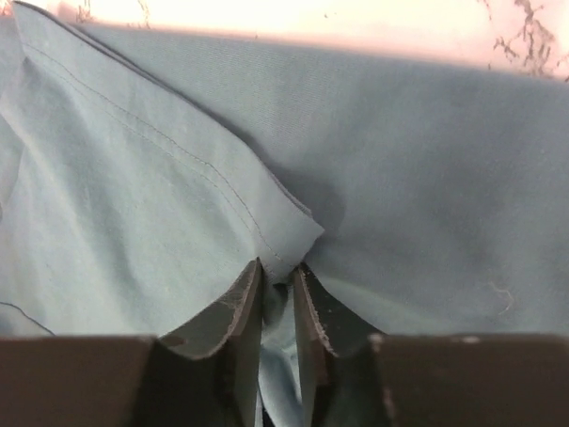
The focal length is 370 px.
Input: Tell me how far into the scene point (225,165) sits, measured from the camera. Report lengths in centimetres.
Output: 15.6
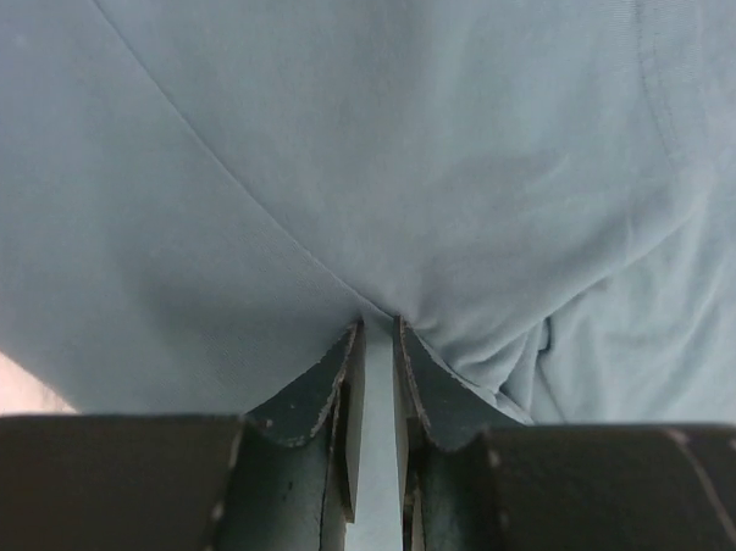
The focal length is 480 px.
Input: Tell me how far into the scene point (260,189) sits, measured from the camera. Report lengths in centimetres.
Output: 13.0
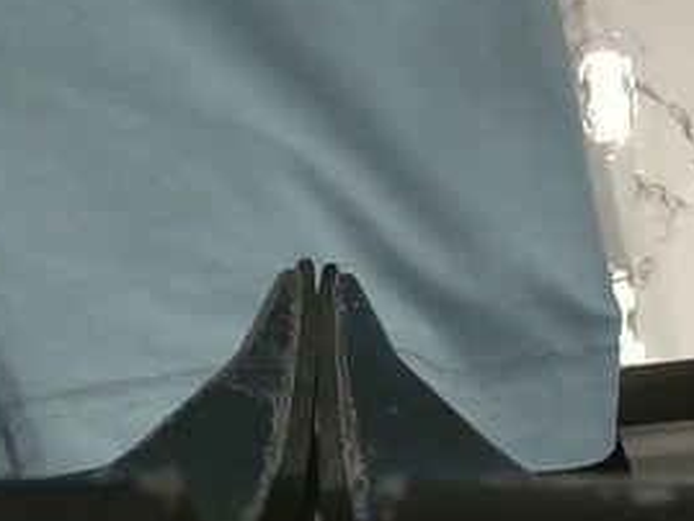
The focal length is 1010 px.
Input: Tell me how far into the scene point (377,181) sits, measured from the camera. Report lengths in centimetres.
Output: 20.5
